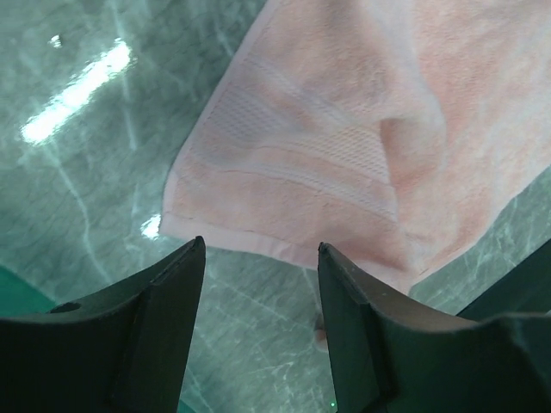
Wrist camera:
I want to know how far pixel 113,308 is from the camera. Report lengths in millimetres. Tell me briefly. 74mm.
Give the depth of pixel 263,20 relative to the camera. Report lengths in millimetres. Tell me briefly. Close to 201mm.
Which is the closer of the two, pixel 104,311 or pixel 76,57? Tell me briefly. Closer: pixel 104,311
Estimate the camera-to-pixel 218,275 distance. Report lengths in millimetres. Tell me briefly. I'd estimate 266mm.
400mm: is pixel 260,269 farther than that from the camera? no
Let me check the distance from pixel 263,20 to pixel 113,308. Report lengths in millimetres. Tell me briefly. ~188mm
